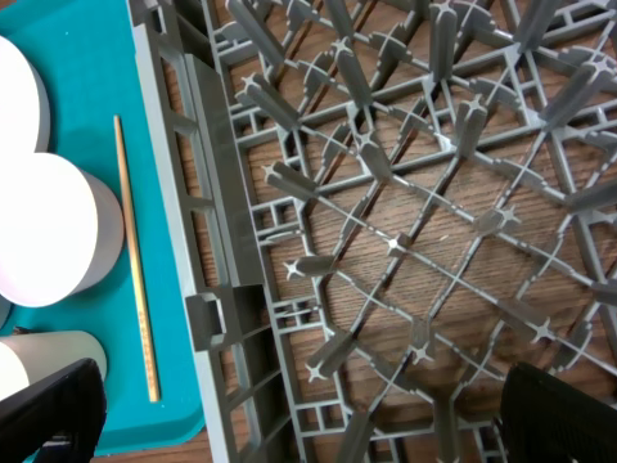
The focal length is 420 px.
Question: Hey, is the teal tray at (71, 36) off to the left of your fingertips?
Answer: Yes

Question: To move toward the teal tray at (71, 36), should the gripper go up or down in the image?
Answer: Up

